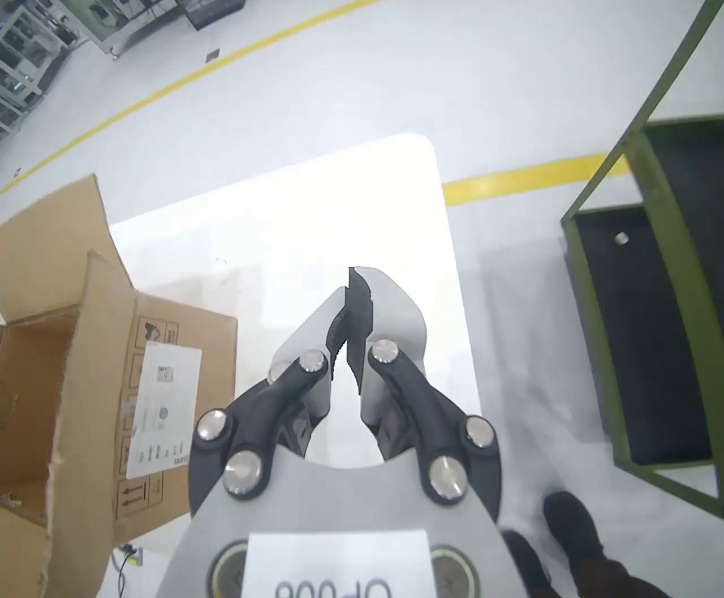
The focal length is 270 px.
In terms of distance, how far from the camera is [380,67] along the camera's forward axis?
52.86 inches

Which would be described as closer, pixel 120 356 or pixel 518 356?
pixel 120 356

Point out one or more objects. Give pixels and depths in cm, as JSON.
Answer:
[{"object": "dark tray", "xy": [639, 317], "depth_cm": 63.8}, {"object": "box", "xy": [84, 351], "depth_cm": 20.6}]

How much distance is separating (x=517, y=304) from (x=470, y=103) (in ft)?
2.97

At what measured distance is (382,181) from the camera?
399 millimetres

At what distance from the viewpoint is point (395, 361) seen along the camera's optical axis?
83mm

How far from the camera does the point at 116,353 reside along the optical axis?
0.24 m

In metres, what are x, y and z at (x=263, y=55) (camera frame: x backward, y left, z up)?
(-1.658, 0.574, 1.517)

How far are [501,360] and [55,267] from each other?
3.279ft

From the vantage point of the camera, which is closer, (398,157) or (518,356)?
(398,157)

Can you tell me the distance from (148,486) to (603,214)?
3.602 feet

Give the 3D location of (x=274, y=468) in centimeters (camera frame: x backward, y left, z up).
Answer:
(-6.0, 1.8, -4.0)

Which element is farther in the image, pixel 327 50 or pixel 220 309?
pixel 327 50

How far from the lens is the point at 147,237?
0.54 meters

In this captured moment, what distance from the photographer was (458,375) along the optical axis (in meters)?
0.30

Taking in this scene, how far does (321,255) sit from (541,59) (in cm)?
148.9

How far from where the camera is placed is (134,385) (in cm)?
25.7

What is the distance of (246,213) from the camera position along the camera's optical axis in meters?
0.47
